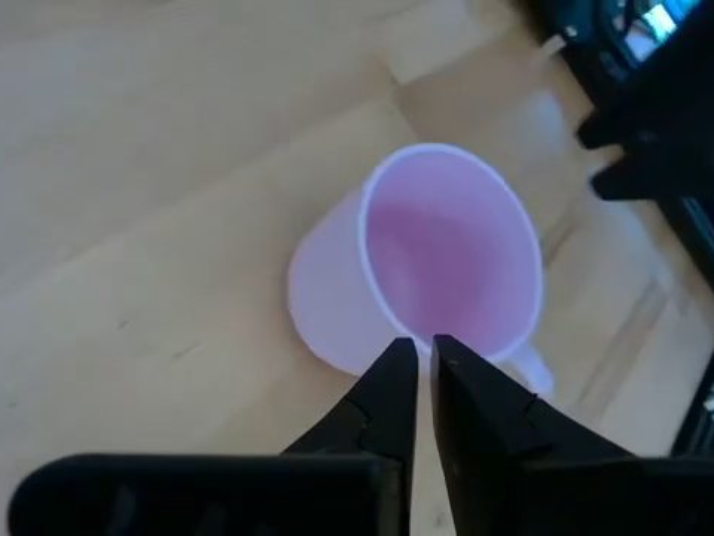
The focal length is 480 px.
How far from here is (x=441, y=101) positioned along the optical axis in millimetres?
332

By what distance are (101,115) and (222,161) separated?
0.184 ft

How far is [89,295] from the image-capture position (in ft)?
0.651

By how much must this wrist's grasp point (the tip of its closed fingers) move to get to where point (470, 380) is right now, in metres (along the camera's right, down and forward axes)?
(0.006, -0.002, -0.031)

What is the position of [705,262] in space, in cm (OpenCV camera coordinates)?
(32.2, -0.5, 43.5)

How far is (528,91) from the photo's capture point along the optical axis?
387 mm

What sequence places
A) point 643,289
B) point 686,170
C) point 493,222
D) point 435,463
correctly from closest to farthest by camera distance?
point 686,170, point 493,222, point 435,463, point 643,289

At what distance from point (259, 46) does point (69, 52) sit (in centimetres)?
9.6

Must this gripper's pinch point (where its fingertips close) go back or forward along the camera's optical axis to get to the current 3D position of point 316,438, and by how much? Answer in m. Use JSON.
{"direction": "back", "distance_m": 0.048}

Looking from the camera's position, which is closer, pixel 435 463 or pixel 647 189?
pixel 647 189

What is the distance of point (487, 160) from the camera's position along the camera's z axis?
1.115 ft

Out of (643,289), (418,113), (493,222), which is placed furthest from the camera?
(643,289)

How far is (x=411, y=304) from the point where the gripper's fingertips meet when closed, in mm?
148

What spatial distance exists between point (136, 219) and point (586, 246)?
12.48 inches

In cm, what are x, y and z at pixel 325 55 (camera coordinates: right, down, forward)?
(-1.9, -12.9, 29.3)

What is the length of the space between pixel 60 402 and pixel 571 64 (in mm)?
452

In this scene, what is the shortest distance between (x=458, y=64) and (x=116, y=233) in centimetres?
26.6

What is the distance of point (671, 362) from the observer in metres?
0.384

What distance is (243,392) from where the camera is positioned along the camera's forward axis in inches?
8.57

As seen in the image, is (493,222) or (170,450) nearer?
(170,450)

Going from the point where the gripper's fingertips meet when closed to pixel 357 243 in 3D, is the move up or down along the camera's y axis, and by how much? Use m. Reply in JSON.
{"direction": "up", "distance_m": 0.029}

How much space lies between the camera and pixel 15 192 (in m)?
0.196

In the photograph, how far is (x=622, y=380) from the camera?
34.8 centimetres

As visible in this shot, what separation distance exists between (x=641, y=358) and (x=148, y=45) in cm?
39.2

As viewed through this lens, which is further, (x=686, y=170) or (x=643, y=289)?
(x=643, y=289)

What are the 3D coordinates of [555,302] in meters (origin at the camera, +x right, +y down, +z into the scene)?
(0.140, 0.025, 0.335)

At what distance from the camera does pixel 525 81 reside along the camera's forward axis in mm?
389
